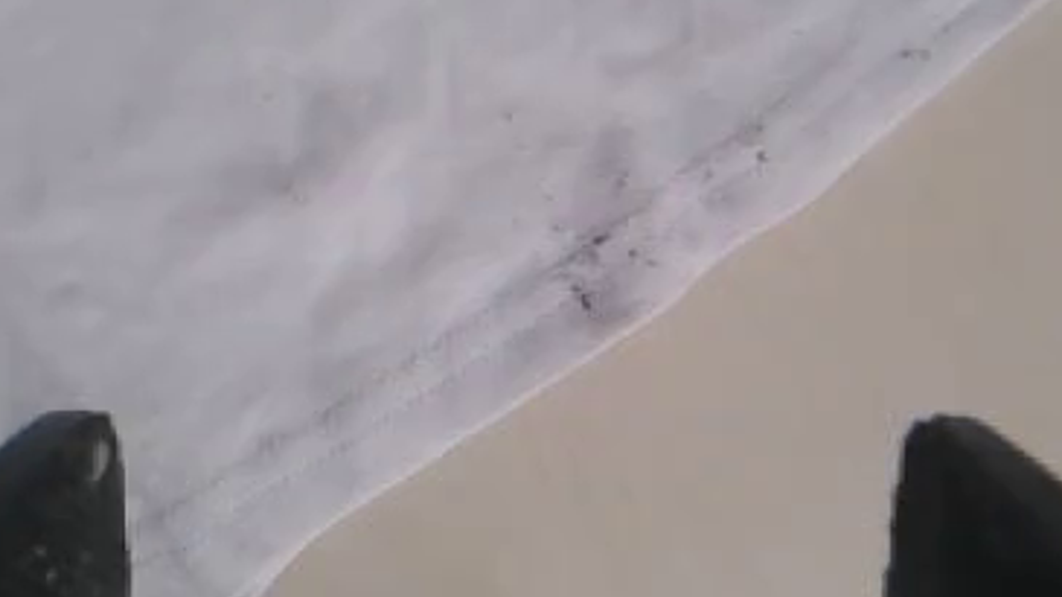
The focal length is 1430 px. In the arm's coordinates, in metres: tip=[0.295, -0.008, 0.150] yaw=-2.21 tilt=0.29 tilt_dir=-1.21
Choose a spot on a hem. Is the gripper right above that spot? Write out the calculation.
Hem: pixel (600, 248)
Going straight down, the gripper lands at: (354, 186)
Error right in the image ≈ 0.050 m
Error up in the image ≈ -0.013 m
Image right, in the arm's axes = (cos(yaw), sin(yaw)) = (cos(-2.21), sin(-2.21)) = (-0.597, -0.803)
Image up, in the arm's axes = (-sin(yaw), cos(yaw)) = (0.803, -0.597)
Move = error right × image right + error up × image up = 0.050 × (-0.597, -0.803) + (-0.013) × (0.803, -0.597) = (-0.040, -0.032) m
Goal = tip + move = (0.295, -0.008) + (-0.040, -0.032) = (0.255, -0.040) m
Distance to move = √((-0.040)² + (-0.032)²) = 0.051 m
Lined up (within 0.02 m)? 0.051 ≥ 0.02, so no
